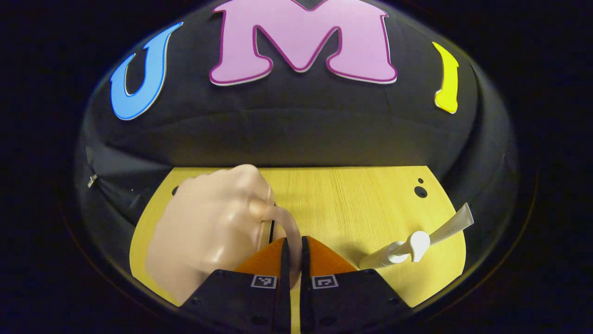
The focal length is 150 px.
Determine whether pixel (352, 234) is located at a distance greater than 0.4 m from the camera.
No
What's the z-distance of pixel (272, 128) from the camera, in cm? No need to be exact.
32
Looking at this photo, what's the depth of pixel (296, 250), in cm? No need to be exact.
11
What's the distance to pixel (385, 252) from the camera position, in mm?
158
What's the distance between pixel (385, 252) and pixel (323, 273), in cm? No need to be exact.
15
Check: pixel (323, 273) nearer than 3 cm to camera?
No
